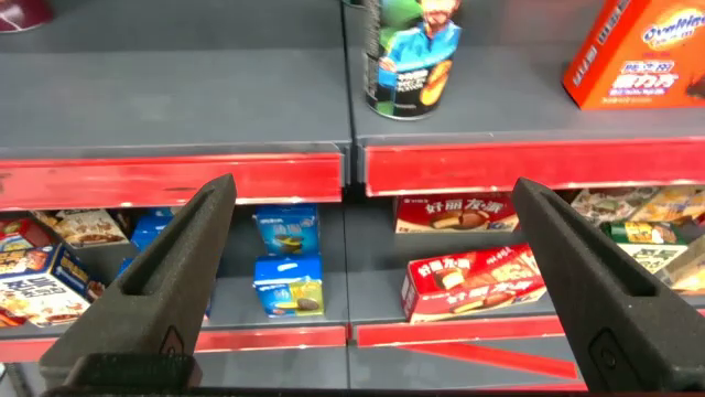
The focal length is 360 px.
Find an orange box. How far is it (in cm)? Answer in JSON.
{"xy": [637, 66], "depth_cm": 28.4}
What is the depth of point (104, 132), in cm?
28.8
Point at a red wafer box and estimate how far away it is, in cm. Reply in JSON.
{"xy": [468, 282], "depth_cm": 56.2}
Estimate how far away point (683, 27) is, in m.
0.260
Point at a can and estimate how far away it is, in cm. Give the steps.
Pixel: (412, 39)
Opposite edges: (364, 59), (452, 59)
Apparent span = 452 - 364 = 88 px
Actual span ≈ 6.8 cm
Depth = focal length * actual span / apparent span = 360 * 6.8 / 88 = 27.8 cm
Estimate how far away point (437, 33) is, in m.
0.258
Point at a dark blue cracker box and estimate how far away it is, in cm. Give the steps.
Pixel: (288, 276)
Opposite edges: (255, 287), (321, 284)
Apparent span = sqrt((321 - 255)^2 + (287 - 284)^2) = 66 px
Actual span ≈ 9.8 cm
Depth = focal length * actual span / apparent span = 360 * 9.8 / 66 = 53.5 cm
